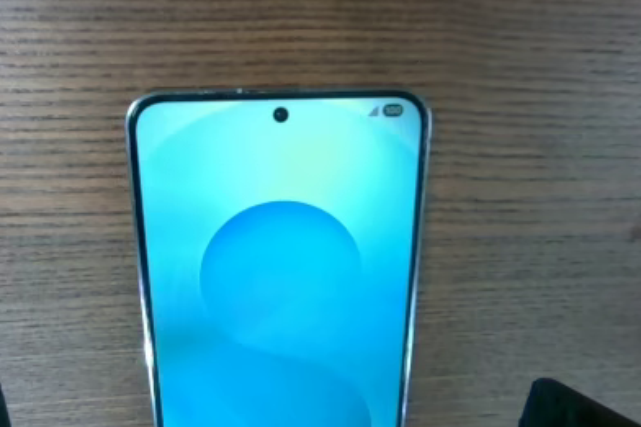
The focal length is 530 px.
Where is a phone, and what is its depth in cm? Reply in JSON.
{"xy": [277, 175], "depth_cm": 12.9}
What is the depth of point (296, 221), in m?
0.133
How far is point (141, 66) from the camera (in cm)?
12.4
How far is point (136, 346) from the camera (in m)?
0.147
